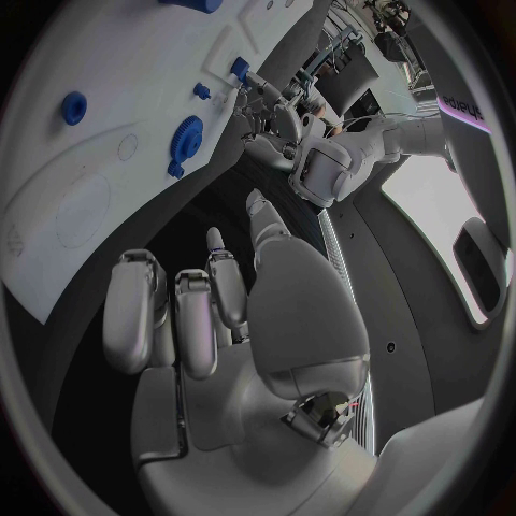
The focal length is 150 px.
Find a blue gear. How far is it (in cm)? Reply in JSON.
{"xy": [188, 139], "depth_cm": 16.5}
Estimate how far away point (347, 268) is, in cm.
173.5
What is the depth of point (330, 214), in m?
2.45
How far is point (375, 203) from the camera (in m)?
1.62
